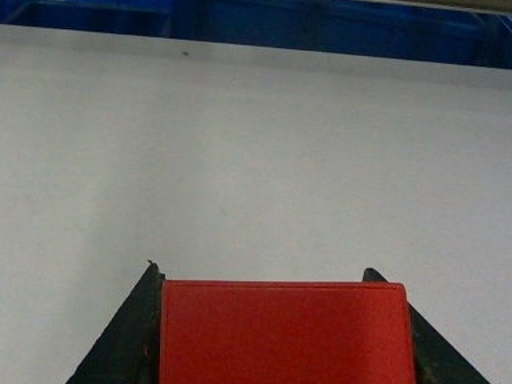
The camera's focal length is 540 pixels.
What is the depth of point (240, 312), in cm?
7.2
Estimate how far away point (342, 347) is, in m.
0.070
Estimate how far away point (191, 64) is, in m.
0.518
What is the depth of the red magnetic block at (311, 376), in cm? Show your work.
Actual size ≈ 3.5 cm
Edge pixels: (160, 376), (414, 376)
Size in the image = 414 - 160 = 254 px
Distance = focal length * actual size / size in the image = 540 * 3.5 / 254 = 7.4 cm
